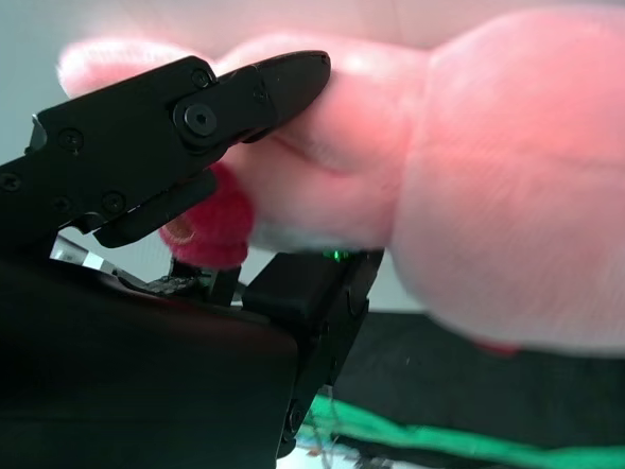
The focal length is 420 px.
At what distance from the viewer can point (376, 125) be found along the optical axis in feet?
0.346

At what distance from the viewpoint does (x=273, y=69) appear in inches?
3.52

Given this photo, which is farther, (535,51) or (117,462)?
(535,51)

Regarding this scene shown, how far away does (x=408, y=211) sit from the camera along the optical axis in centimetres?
11.1

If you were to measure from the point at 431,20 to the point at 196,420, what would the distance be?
14.6 centimetres

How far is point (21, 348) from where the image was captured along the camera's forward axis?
0.169ft

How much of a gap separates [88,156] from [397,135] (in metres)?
0.072

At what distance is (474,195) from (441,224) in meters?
0.011

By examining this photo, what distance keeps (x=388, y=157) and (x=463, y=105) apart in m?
0.022

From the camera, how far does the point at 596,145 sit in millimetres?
96

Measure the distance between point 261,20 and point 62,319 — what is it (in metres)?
0.137

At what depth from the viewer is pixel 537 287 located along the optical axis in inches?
4.15

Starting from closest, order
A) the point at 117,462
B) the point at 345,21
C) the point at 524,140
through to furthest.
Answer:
the point at 117,462, the point at 524,140, the point at 345,21

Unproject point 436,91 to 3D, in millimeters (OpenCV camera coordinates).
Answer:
(32, -37, 108)

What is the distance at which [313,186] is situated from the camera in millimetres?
111

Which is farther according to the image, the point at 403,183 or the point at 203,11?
the point at 203,11

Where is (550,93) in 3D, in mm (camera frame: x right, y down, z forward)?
(57, -34, 100)

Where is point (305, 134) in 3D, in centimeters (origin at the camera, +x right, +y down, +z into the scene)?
(-0.2, -2.5, 10.6)

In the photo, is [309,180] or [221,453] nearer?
[221,453]

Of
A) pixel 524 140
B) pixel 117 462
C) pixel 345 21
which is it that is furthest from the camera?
pixel 345 21

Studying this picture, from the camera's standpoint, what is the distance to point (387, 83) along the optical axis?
0.110m

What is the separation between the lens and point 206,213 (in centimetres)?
10.1
